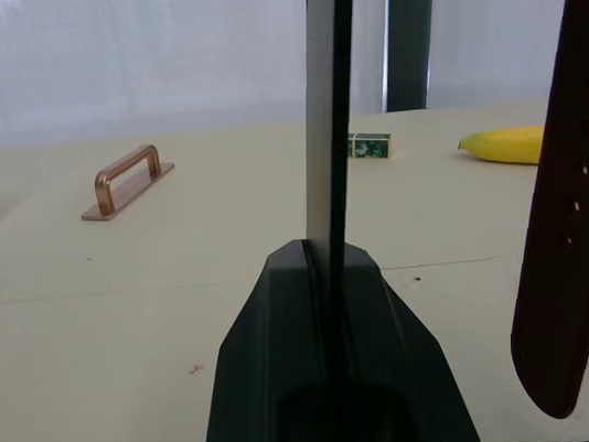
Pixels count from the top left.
Query: From the camera's point of view, which is nearer: pixel (453, 14) or pixel (478, 289)?
Result: pixel (478, 289)
Query: Let me know the depth of pixel (456, 35). In inches, please. Digits only.
Result: 28.2
Query: What is the distance between the camera and pixel (443, 99)? In inches, please. Digits only.
Result: 29.8
Query: Is pixel (220, 93) nearer than 10 in to the camera or not? Reply YES or NO.
Result: NO
